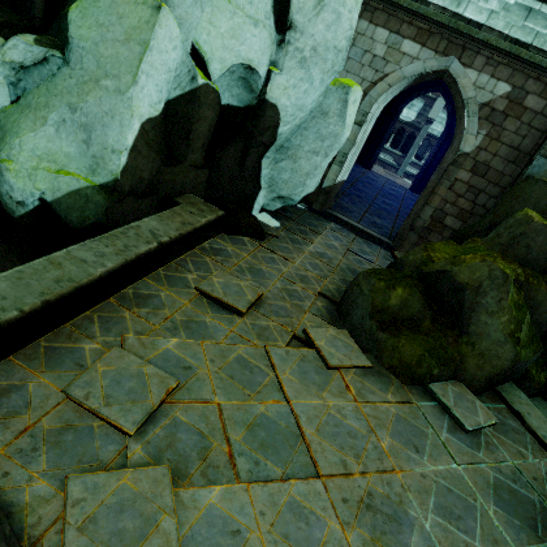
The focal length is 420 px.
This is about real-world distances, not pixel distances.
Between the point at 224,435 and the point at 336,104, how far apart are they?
8634 mm

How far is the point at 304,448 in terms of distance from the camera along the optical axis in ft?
18.0

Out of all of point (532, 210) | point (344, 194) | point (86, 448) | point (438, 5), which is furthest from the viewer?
point (344, 194)

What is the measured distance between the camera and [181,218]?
8366 mm

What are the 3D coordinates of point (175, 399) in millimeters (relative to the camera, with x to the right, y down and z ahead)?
(-1303, 1669, 5338)

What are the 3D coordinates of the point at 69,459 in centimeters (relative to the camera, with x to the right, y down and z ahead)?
(-216, 197, 420)

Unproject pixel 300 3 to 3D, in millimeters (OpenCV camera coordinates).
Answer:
(517, -5441, 8901)

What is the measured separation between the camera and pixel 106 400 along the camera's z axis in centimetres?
488

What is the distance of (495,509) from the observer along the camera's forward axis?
5.92 metres

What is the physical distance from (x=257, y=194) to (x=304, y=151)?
166 centimetres

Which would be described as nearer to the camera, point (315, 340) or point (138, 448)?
point (138, 448)

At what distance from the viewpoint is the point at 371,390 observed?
7.08 metres

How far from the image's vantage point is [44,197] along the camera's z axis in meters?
7.96

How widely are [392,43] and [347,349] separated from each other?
9325 millimetres

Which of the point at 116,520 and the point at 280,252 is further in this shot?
the point at 280,252

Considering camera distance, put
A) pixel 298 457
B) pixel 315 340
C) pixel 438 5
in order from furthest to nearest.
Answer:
pixel 438 5 > pixel 315 340 > pixel 298 457

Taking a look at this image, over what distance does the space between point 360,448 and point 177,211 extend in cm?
563

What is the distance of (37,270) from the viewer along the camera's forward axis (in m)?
5.38

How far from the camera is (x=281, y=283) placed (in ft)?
30.7

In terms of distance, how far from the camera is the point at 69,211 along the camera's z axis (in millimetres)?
7905

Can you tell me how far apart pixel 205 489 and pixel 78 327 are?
9.66ft

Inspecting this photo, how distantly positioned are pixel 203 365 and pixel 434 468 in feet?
12.4

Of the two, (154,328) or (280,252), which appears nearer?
(154,328)
